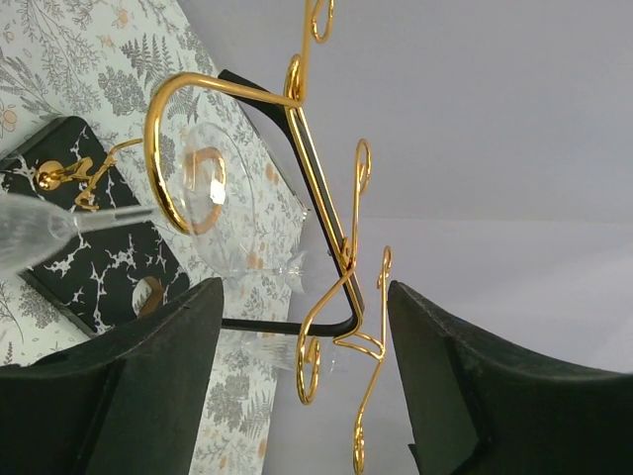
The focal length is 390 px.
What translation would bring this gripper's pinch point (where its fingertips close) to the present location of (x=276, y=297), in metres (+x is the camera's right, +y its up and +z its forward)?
(-0.072, -0.109, 0.729)

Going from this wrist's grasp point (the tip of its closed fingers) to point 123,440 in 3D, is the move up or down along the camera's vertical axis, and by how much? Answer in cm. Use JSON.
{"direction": "down", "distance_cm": 1.8}

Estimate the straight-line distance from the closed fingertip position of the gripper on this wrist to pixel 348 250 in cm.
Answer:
16.2

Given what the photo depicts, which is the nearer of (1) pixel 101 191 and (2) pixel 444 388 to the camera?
(2) pixel 444 388

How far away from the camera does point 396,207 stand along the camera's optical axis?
1015mm

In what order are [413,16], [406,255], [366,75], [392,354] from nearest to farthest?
[413,16] < [366,75] < [392,354] < [406,255]

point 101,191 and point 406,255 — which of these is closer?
point 101,191

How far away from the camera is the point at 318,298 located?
1004 mm

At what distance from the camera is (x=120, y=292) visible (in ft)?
1.37

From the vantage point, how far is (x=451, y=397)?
82 millimetres

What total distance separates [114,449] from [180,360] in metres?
0.03

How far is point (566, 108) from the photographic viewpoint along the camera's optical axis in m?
0.63

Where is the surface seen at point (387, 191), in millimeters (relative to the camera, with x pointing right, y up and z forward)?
(192, 121, 951)

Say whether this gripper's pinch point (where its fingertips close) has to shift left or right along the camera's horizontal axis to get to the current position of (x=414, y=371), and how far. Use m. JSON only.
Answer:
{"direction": "right", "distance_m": 0.031}

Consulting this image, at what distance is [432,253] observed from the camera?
0.99 meters

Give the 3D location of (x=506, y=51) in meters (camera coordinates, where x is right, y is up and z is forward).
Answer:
(0.287, 0.274, 0.556)

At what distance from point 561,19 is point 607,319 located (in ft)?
2.01

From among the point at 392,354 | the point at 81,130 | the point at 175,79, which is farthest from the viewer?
the point at 392,354

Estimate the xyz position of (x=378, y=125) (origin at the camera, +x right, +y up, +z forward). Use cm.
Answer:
(13.3, 22.2, 74.3)

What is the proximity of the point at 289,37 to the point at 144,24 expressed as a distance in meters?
0.21

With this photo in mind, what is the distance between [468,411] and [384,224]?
3.342 ft

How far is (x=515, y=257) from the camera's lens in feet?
3.01

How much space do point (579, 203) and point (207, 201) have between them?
0.96 meters

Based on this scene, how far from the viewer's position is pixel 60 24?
364 mm

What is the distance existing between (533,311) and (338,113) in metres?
0.60

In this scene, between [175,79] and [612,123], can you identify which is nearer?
[175,79]

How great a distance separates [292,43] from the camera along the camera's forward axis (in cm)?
59.4
